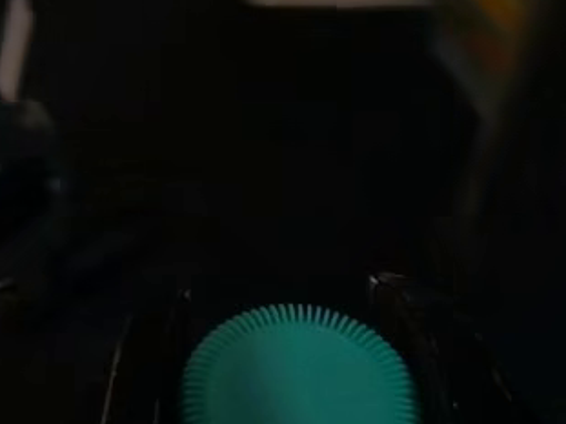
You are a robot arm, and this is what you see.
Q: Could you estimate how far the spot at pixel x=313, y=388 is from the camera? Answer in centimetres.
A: 8.1 cm
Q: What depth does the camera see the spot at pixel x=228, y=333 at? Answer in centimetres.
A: 8.6 cm
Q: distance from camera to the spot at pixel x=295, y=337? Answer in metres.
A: 0.085 m
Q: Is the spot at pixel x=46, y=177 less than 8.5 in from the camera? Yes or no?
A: no
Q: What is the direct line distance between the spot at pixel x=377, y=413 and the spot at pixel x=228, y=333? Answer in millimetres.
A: 19 mm
